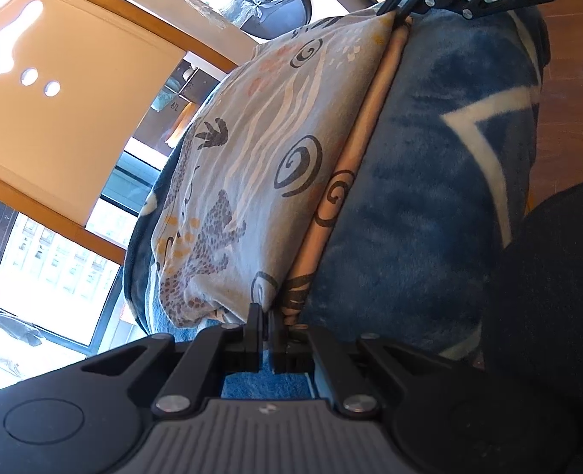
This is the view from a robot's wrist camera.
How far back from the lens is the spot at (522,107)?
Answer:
Looks like 13.7 cm.
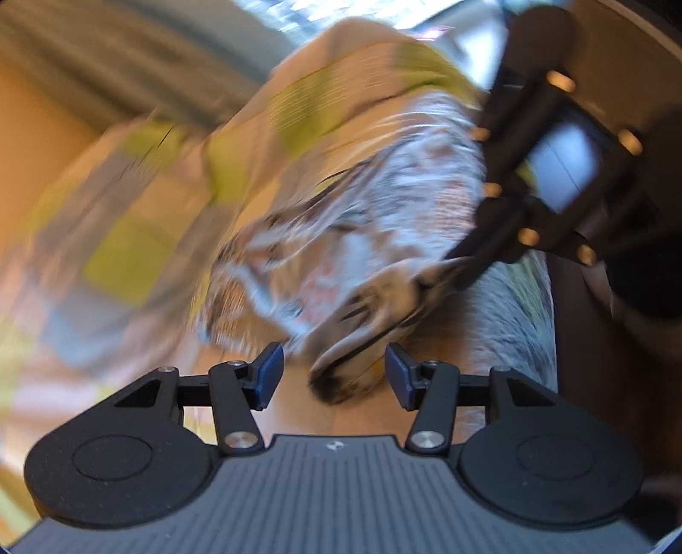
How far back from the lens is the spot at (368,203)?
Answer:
Looks like 30.0 cm.
